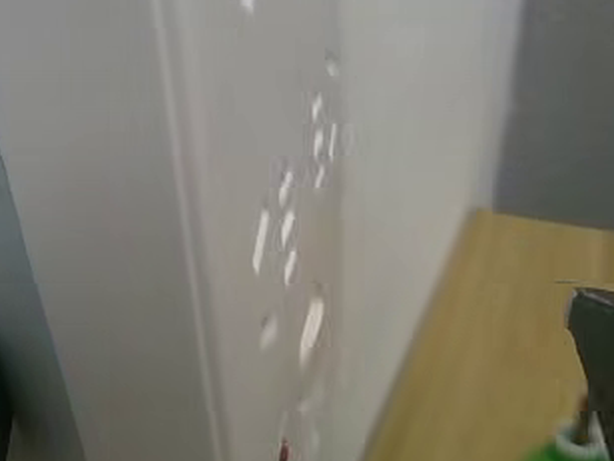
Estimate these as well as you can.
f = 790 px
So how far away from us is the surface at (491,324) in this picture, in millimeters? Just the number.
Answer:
483
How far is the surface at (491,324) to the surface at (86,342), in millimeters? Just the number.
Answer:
427
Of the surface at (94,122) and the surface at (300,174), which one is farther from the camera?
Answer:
surface at (300,174)
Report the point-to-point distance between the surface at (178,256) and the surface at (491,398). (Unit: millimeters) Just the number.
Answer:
372
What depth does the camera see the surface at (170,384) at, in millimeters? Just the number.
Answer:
80
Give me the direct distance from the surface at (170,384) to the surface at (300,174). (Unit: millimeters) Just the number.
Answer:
37
